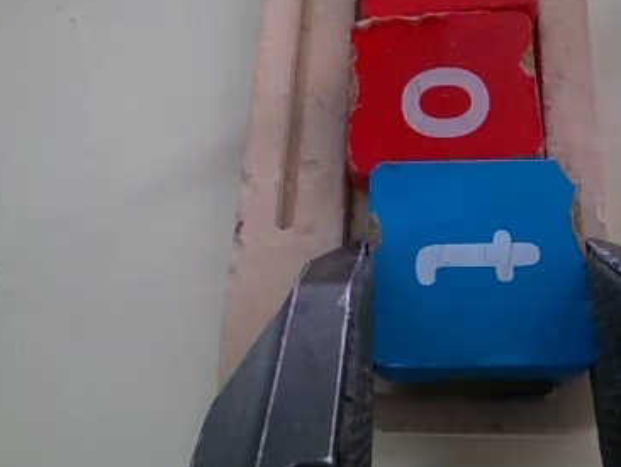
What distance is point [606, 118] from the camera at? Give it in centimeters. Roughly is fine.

Looks like 12 cm.

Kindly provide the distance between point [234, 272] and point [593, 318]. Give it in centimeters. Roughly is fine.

That's roughly 6 cm.

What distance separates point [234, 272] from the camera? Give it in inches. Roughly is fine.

Approximately 4 in.

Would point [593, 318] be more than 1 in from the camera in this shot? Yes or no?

Yes

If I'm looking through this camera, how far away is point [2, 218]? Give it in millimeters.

128 mm or so.

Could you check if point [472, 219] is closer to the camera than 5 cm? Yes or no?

No

